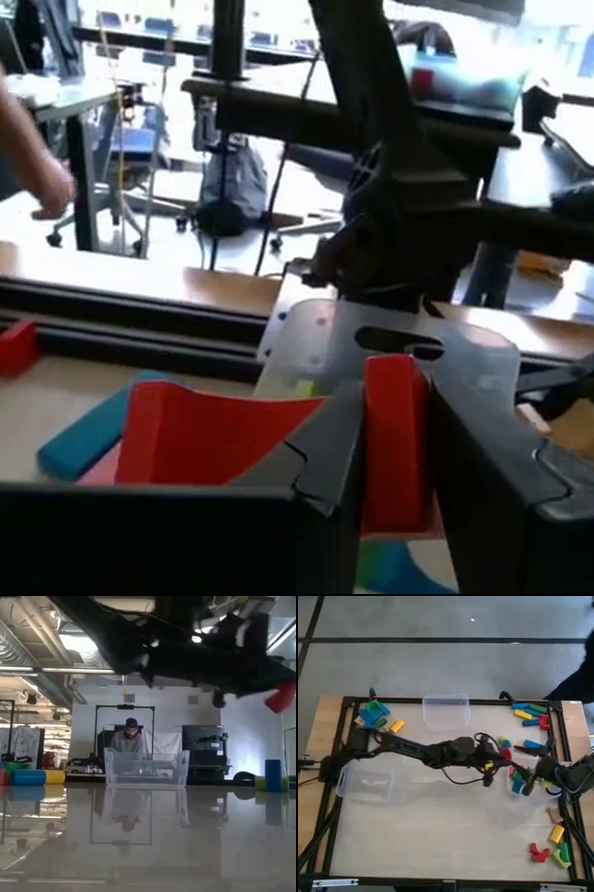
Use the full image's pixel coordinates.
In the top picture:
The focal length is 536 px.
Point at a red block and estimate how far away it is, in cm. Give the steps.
Position in the image: (394, 444)
Edges: (397, 355), (397, 531)
Size in pixels = 531 - 355 = 176 px
Physical size ≈ 2.8 cm
Distance = focal length × physical size / size in pixels = 536 × 2.8 / 176 = 8.5 cm
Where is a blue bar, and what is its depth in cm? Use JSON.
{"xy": [93, 438], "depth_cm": 29.9}
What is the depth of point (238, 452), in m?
0.112
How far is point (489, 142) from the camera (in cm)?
63.5
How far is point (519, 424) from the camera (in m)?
0.076
